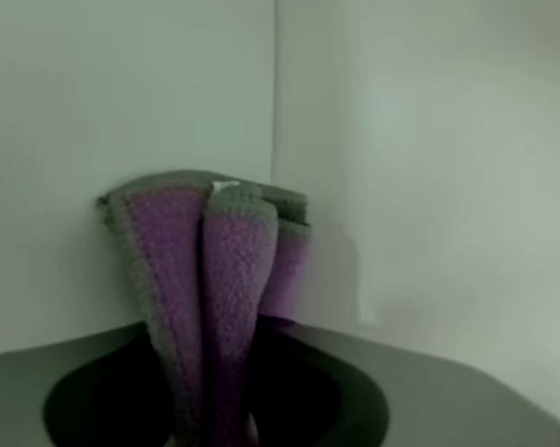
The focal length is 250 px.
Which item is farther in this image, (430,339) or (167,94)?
(430,339)

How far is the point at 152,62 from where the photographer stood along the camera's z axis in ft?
0.252

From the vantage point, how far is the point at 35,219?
54mm

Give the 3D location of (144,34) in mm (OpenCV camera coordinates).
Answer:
(-49, -74, 71)

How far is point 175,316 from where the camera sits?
0.074 meters

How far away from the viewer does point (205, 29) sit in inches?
3.70

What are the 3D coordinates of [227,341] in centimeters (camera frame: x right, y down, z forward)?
(-1.7, 4.3, 8.7)

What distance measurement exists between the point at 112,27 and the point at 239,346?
0.417ft

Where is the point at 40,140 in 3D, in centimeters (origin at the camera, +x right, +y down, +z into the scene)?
(-7.1, -2.4, 5.1)

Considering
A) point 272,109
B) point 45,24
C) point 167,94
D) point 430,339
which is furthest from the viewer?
point 272,109

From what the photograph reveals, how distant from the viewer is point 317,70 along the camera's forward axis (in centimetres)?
12.2

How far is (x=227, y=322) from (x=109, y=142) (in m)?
0.077

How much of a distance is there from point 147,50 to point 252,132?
68mm

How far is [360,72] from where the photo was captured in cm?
11.0

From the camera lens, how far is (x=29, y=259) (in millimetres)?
53

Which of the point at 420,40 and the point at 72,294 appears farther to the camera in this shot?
the point at 420,40

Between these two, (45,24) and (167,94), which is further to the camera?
(167,94)

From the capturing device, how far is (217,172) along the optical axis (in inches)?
4.43

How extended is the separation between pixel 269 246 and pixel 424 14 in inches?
4.87

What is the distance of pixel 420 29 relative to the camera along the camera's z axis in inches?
3.56

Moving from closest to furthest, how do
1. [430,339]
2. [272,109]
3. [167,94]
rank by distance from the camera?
[167,94] < [430,339] < [272,109]
